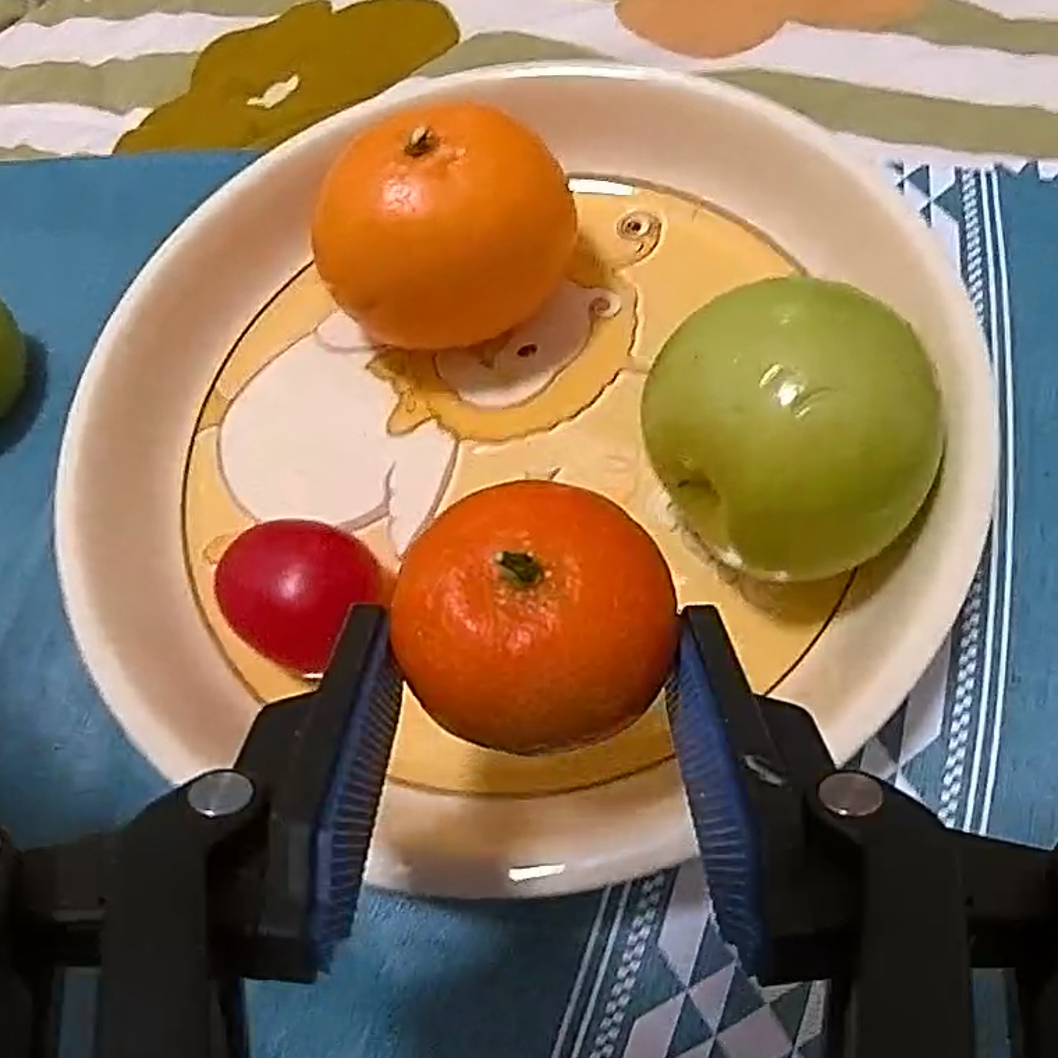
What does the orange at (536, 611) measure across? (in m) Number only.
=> 0.037
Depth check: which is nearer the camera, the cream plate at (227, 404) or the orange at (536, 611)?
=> orange
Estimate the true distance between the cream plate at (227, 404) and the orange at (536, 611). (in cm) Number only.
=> 13.8
